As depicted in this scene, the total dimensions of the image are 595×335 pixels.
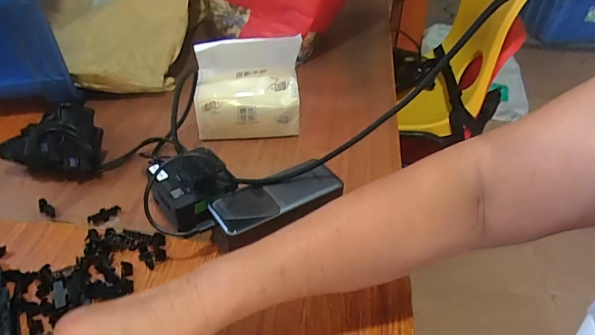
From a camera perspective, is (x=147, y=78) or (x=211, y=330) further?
(x=147, y=78)

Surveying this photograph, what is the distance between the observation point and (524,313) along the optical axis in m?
0.970

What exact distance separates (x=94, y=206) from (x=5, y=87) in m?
0.273

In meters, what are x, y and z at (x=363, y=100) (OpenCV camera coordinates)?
(0.100, -0.101, 0.643)

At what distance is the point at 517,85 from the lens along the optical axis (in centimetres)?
175.8

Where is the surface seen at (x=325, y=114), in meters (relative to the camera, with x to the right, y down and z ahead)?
(0.040, -0.075, 0.599)

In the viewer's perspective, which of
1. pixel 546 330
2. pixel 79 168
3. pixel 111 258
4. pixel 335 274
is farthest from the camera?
pixel 546 330

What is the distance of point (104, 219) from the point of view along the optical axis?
0.431 metres

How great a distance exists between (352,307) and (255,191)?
0.140 m

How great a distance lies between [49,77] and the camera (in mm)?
566

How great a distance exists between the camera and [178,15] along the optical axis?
0.703 meters

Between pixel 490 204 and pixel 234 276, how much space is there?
0.182 metres

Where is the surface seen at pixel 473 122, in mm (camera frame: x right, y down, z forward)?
(376, -94, 911)

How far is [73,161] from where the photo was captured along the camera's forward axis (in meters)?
0.467

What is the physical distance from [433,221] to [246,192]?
6.96 inches

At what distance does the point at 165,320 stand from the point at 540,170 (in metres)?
0.247

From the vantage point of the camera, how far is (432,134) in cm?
89.3

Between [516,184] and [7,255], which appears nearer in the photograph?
[516,184]

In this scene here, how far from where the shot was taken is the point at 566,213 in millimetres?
261

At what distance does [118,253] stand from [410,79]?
869 millimetres

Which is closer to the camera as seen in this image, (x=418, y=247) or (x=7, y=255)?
(x=418, y=247)

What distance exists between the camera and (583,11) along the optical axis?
2.361 metres

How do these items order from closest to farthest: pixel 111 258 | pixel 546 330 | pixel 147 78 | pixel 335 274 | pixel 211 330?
pixel 211 330 < pixel 335 274 < pixel 111 258 < pixel 147 78 < pixel 546 330
